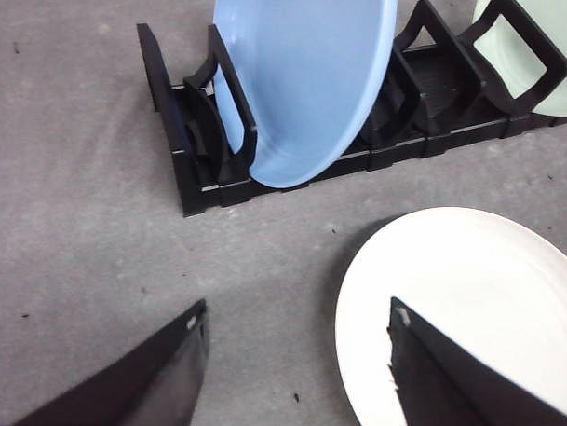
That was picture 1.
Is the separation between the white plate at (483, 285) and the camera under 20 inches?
Yes

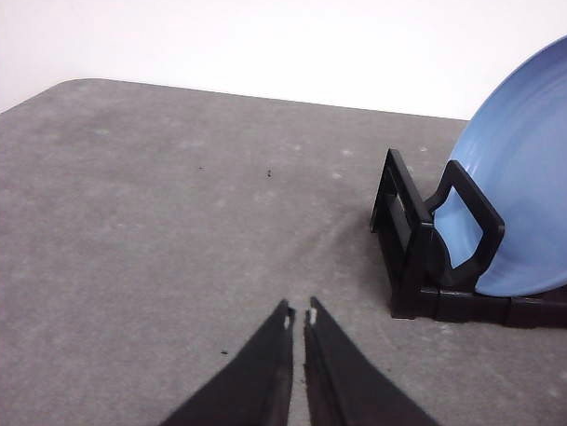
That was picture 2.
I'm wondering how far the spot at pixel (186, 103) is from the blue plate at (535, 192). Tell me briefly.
Roughly 20.3 inches.

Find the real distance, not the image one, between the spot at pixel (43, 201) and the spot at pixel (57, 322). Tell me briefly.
Straight line: 6.3 inches.

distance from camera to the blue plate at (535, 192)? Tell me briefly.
Looks like 12.2 inches.

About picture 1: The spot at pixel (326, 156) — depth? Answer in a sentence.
The spot at pixel (326, 156) sits about 10.2 inches away.

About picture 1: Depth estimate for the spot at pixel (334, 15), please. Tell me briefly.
Depth: 9.9 inches.

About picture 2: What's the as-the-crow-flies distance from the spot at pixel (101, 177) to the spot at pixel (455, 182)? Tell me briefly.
Looks like 13.4 inches.

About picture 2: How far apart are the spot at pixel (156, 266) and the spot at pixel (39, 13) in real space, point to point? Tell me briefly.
~22.9 inches

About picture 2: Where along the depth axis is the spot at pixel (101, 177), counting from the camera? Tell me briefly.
17.3 inches from the camera.

